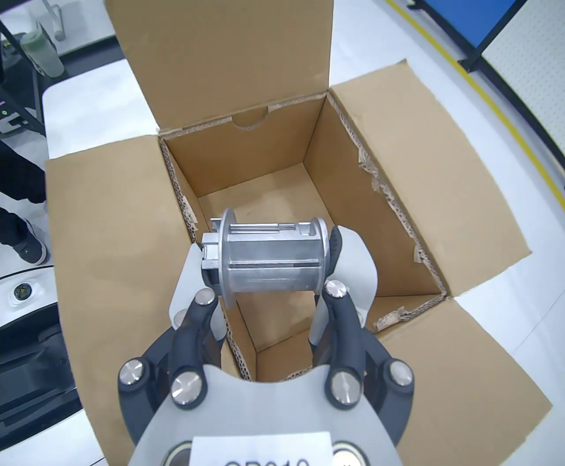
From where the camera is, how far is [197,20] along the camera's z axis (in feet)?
0.60

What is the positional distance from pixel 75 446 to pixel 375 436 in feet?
2.70

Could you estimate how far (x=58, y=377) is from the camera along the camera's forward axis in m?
0.56

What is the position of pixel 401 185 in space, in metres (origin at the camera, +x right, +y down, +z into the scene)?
(0.151, -0.054, 0.253)

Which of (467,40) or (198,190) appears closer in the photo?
(198,190)

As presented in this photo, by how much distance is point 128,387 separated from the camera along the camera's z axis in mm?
62

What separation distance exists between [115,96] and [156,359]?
1.994ft

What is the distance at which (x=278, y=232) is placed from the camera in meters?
0.11

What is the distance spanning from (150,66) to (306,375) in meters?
0.28

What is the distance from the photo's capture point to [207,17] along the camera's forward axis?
186 millimetres

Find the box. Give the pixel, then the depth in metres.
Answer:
(246, 145), 0.320 metres

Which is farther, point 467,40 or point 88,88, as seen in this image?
point 467,40

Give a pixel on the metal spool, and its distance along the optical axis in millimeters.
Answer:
(274, 264), 106 millimeters

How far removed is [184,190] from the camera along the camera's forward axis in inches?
10.11

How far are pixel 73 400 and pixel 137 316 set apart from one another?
2.318 feet

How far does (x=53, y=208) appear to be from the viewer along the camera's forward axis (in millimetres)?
199

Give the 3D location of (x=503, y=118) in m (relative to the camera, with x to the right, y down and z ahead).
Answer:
(1.732, -0.855, 1.459)

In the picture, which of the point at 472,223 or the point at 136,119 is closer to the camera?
the point at 472,223

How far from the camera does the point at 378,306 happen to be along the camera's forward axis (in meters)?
0.30
